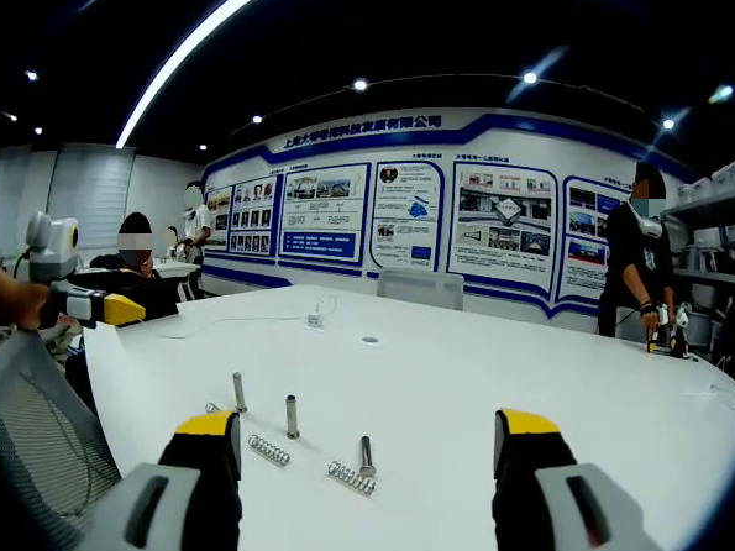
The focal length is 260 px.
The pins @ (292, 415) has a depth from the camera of 26.0 centimeters.
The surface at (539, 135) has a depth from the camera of 175.1 centimeters.
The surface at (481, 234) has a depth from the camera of 208.9 centimeters.
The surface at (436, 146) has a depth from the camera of 221.4 centimeters.
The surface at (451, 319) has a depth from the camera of 93.9 centimeters.
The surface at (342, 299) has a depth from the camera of 113.6 centimeters.
